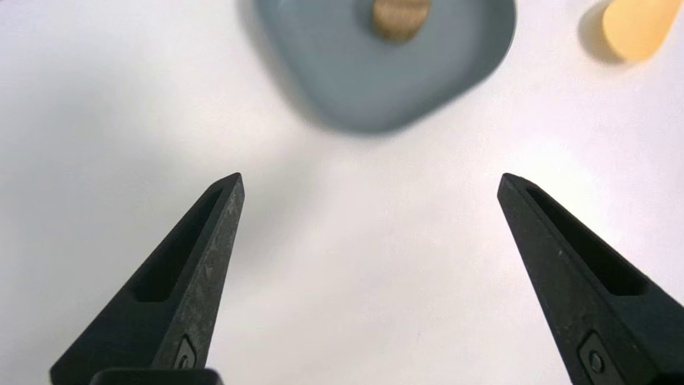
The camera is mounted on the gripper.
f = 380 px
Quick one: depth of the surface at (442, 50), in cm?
24.2cm
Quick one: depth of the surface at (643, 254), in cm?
24.7cm
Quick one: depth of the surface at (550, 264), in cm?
9.8cm
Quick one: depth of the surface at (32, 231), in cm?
24.9cm
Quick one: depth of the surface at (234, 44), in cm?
24.5cm
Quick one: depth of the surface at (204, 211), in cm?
10.4cm
